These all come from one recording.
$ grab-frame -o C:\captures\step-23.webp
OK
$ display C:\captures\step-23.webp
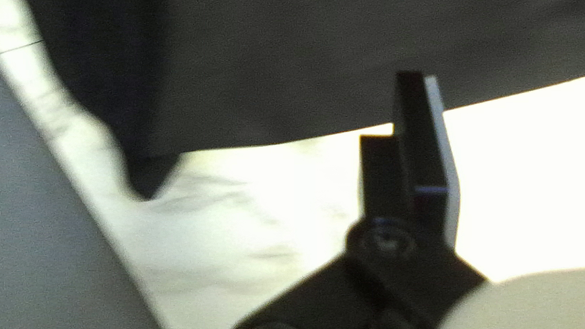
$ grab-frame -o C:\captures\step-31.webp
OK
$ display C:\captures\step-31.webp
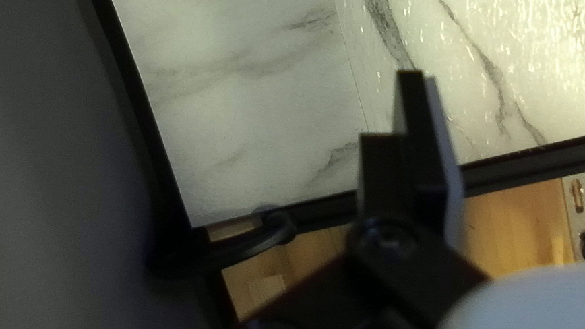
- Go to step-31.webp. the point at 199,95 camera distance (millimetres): 559
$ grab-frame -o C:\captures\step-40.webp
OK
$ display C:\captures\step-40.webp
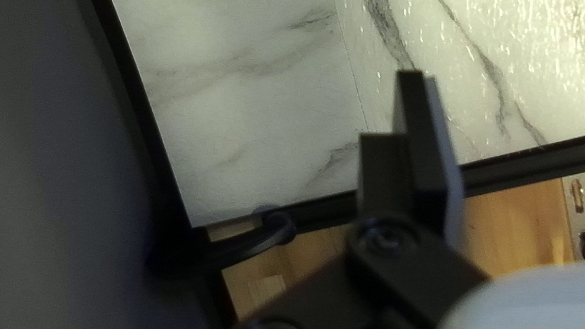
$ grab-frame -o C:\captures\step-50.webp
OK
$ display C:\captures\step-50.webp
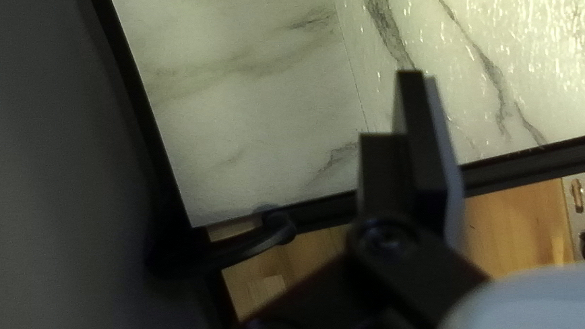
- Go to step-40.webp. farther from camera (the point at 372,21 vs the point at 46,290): point at 372,21
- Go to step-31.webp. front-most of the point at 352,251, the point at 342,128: point at 352,251
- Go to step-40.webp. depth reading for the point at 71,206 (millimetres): 481
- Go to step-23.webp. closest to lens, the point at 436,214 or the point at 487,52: point at 436,214
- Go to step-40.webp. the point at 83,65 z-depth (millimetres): 517
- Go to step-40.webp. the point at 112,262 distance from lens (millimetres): 525
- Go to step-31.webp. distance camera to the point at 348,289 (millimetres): 107
